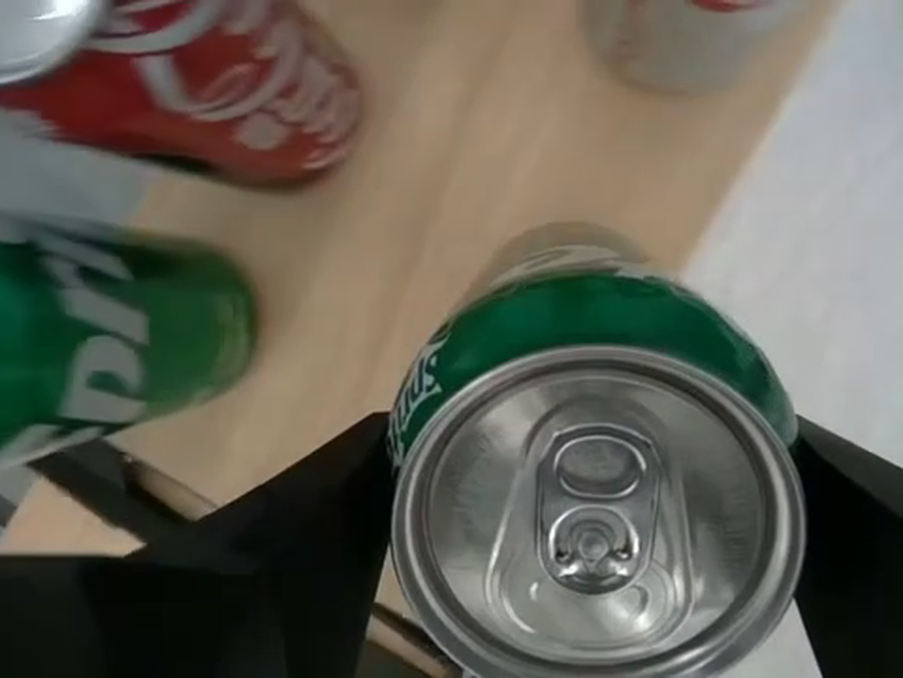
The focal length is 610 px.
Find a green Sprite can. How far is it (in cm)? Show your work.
Location: (599, 524)
Endpoints: (390, 451), (787, 451)
Size in pixels = 787 - 390 = 397 px
Physical size ~ 5.5 cm
Distance = focal length * physical size / size in pixels = 610 * 5.5 / 397 = 8.5 cm
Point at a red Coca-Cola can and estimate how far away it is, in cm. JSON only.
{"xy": [205, 85], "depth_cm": 13.3}
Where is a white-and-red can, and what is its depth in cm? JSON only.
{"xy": [678, 44], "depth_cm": 16.9}
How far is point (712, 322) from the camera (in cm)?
8.6
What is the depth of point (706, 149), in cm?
20.9
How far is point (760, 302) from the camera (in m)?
0.355
